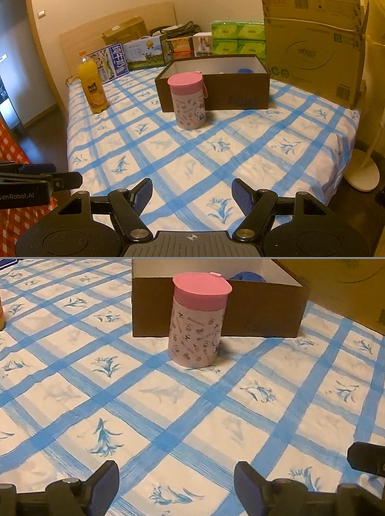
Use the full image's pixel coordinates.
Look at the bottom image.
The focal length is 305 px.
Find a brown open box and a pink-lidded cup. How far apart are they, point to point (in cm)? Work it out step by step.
Brown open box: at (261, 312), depth ≈ 53.2 cm
Pink-lidded cup: at (199, 320), depth ≈ 43.4 cm
Difference across the image ≈ 12.9 cm
Depth difference = 53.2 − 43.4 = 9.8 cm
Total distance = √(difference across the image² + depth difference²) = √(12.9² + 9.8²) = 16.2 cm
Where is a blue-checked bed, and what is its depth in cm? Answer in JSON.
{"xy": [145, 400], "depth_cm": 42.1}
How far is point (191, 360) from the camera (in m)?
0.482
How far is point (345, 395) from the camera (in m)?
0.455
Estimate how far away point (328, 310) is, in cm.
70.7
